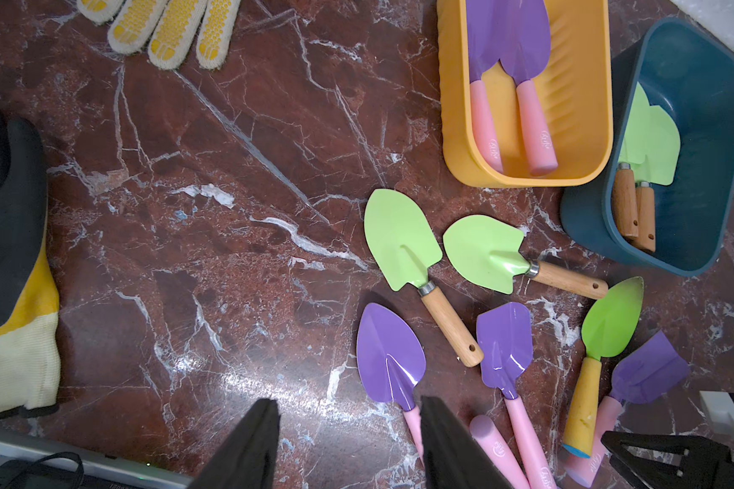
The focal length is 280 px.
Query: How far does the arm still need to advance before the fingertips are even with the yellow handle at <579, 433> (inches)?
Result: Something like 5.1 inches.
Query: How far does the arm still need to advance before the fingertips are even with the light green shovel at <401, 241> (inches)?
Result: Something like 8.3 inches.
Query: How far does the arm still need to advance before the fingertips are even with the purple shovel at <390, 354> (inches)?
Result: Something like 6.1 inches.
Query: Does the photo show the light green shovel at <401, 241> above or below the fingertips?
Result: The light green shovel at <401, 241> appears above the fingertips in the photo.
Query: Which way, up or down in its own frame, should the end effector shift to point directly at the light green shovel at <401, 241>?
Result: For pointing at the light green shovel at <401, 241>, the required vertical shift in the gripper's own frame is down.
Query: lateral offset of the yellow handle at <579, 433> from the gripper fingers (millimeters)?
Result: Roughly 252 millimeters to the right for the yellow handle at <579, 433>.
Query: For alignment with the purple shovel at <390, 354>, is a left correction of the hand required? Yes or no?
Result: No.
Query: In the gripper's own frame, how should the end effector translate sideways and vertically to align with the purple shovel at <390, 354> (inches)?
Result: To line the gripper up with the purple shovel at <390, 354> in its own frame, it should move 1.7 inches to the right and 5.2 inches down.
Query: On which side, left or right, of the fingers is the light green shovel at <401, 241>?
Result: Right, as far as I can tell.
